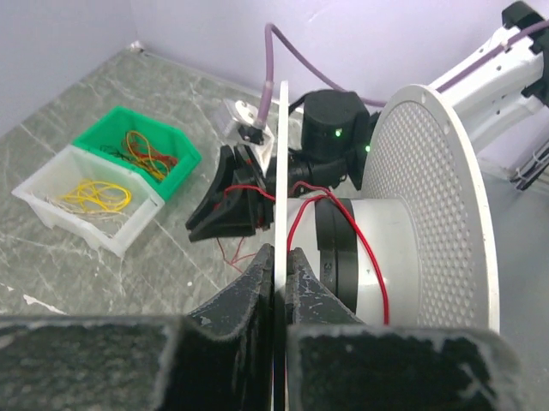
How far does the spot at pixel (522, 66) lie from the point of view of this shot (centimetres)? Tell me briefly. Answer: 39.1cm from the camera.
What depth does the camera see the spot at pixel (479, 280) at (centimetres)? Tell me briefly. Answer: Depth: 11.1cm.
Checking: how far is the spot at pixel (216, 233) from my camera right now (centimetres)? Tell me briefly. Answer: Approximately 46.2cm.
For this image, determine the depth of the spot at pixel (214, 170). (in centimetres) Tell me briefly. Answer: Close to 74.8cm.
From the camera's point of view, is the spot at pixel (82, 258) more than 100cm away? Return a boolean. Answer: False
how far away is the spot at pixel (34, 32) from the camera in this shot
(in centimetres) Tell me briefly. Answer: Depth: 73.7cm.
